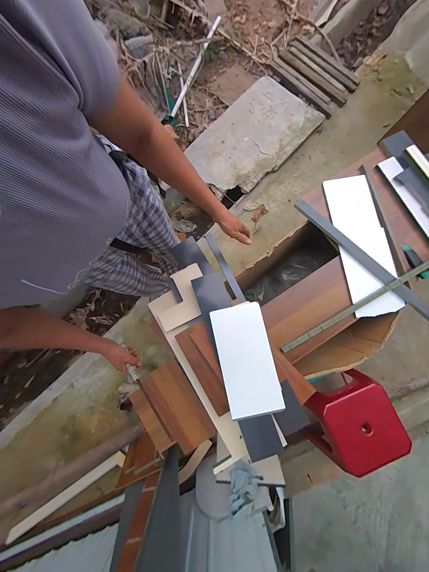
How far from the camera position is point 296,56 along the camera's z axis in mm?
1667

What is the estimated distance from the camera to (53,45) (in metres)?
0.138

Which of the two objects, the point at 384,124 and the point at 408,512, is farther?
the point at 384,124

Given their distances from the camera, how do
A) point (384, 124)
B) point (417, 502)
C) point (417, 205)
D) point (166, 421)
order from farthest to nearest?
point (384, 124)
point (417, 502)
point (417, 205)
point (166, 421)

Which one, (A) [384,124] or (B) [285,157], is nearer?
(B) [285,157]

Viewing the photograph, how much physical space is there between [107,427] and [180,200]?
4.923 feet

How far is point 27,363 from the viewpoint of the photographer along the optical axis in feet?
5.039

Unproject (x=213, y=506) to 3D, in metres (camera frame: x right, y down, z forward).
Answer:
(-0.003, 0.946, 0.849)

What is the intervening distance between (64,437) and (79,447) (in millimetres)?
139

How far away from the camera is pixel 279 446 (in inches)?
21.37

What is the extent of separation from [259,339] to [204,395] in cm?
25.5

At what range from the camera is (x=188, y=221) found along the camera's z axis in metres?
1.647

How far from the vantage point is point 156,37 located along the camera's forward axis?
1.778 metres

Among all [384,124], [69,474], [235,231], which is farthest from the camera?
[384,124]

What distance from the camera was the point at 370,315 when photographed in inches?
26.18

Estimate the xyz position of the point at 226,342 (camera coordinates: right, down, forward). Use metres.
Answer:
(0.035, 0.166, 0.577)

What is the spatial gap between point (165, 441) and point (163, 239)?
0.664m

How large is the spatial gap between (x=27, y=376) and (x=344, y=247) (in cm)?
221.7

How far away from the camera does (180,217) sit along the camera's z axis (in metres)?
1.644

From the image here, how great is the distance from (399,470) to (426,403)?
23.22 inches

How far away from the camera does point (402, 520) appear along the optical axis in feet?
3.930

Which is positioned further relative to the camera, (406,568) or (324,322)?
(406,568)

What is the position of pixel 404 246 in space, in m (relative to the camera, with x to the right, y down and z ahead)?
(0.669, -0.136, 0.701)
